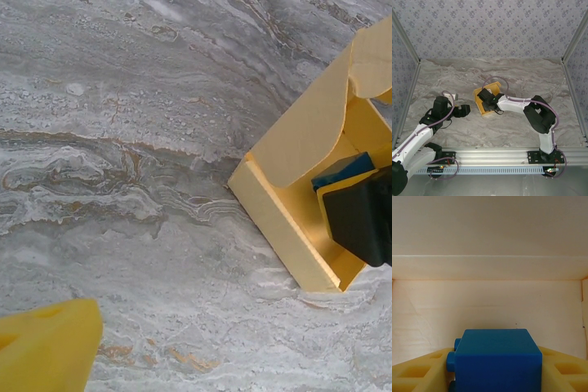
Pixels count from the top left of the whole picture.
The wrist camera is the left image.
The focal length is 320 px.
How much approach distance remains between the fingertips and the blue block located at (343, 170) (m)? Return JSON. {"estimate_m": 0.155}
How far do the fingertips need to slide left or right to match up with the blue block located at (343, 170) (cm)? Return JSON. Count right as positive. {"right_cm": 7.0}
